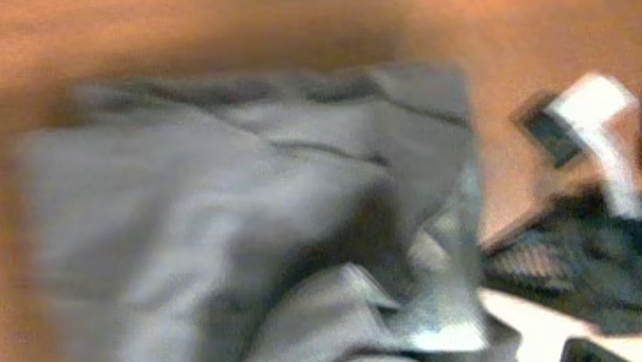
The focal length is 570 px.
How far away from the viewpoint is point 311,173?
31.7 centimetres

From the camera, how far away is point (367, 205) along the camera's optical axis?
32.8 centimetres

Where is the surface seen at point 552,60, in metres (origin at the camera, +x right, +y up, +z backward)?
(0.188, 0.098, -0.476)

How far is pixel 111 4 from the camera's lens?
0.354 metres

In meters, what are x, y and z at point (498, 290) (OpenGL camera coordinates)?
(0.112, -0.070, -0.374)

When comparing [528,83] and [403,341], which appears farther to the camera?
[528,83]

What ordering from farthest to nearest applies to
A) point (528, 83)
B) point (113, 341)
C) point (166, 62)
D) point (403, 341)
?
point (528, 83), point (166, 62), point (403, 341), point (113, 341)

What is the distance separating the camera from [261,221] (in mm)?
308

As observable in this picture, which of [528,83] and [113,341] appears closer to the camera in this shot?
[113,341]

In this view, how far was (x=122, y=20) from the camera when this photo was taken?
35.5 cm

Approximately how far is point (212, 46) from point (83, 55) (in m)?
0.082

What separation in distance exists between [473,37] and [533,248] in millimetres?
181

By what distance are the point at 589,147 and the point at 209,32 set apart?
241 mm

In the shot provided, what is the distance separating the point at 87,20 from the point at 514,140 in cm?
32.2

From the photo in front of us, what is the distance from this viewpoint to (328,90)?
1.102ft

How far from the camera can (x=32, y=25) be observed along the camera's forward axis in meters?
0.336

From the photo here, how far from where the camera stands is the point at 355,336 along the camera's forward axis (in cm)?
29.8

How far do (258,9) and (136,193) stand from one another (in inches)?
6.60

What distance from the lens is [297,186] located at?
1.034 ft

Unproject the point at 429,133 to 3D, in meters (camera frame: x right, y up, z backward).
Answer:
(0.062, 0.028, -0.336)

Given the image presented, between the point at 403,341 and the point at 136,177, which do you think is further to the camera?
the point at 403,341

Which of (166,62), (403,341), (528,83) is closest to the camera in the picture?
(403,341)

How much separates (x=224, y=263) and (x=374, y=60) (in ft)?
0.647
